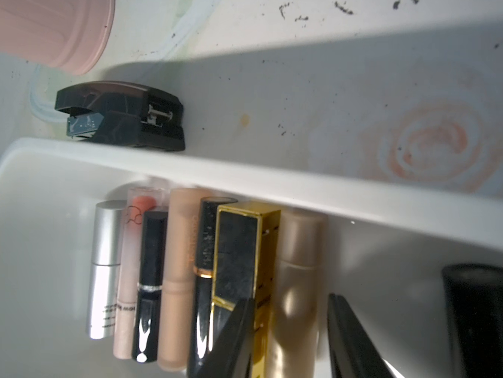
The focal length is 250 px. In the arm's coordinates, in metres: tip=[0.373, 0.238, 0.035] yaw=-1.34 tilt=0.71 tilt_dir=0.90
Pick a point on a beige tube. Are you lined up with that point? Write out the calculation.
Beige tube: at (301, 240)
Where the gripper would land if lowered straight down: (284, 305)
Offset right in the picture: about 0.007 m
Offset up in the picture: about 0.024 m
Picture right, in the arm's axes = (cos(yaw), sin(yaw)) = (cos(-1.34), sin(-1.34)) = (0.229, -0.973)
Picture up, in the arm's axes = (-sin(yaw), cos(yaw)) = (0.973, 0.229)
Move = offset right * picture right + offset up * picture up = 0.007 * (0.229, -0.973) + 0.024 * (0.973, 0.229) = (0.025, -0.001) m
Target = tip + move = (0.373, 0.238) + (0.025, -0.001) = (0.398, 0.237) m
Distance to move = sqrt(0.025^2 + (-0.001)^2) = 0.025 m
Lined up (within 0.02 m)? 0.025 >= 0.02, so no
